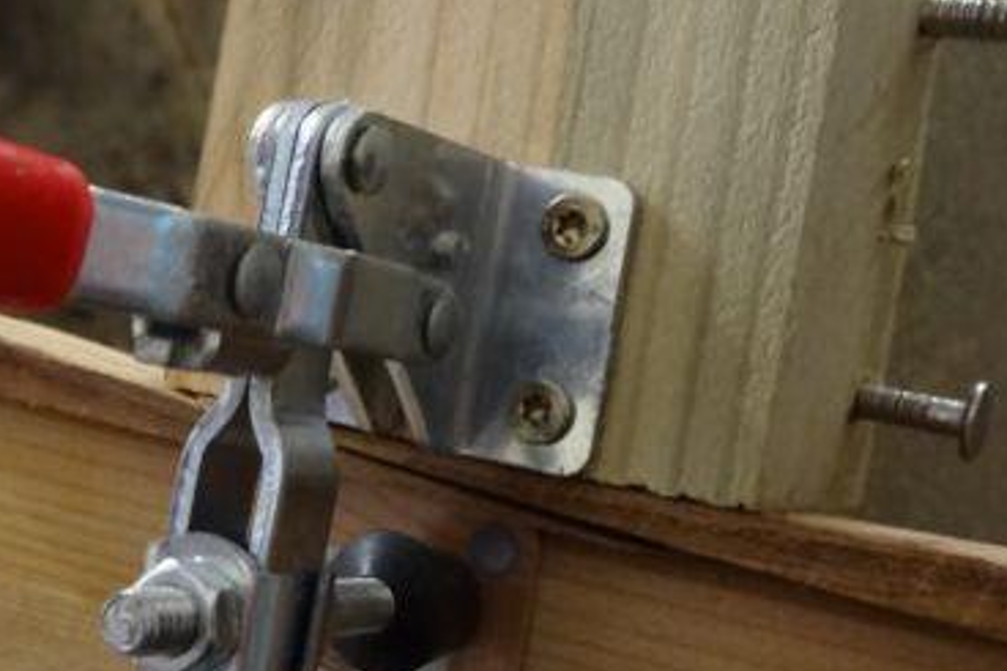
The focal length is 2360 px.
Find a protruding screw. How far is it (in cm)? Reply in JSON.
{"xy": [1000, 17], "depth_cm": 31.1}
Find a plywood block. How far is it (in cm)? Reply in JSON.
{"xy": [630, 67], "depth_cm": 30.4}
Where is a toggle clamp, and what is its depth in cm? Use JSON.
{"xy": [242, 305], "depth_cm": 26.0}
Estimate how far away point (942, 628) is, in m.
0.286
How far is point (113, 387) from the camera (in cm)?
33.2
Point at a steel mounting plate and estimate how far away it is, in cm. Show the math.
Location: (491, 288)
Edge pixels: (384, 116), (576, 472)
Span in pixels = sqrt((576 - 384)^2 + (472 - 116)^2) = 404 px
True span ≈ 5.2 cm
Distance from the camera = focal length * true span / span in pixels = 2360 * 5.2 / 404 = 30.4 cm
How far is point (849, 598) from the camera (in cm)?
28.9
